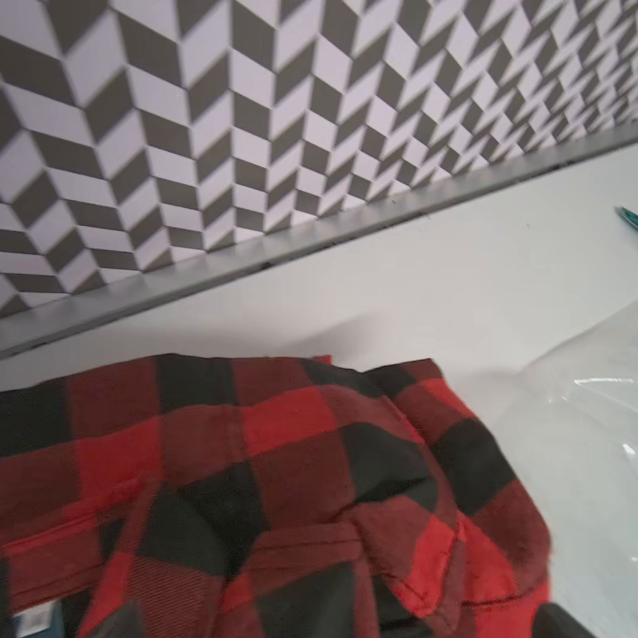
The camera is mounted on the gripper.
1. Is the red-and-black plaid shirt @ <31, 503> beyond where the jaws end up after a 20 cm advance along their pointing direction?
No
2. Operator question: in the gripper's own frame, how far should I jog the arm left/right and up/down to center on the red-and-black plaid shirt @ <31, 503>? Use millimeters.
110 mm to the left and 35 mm down
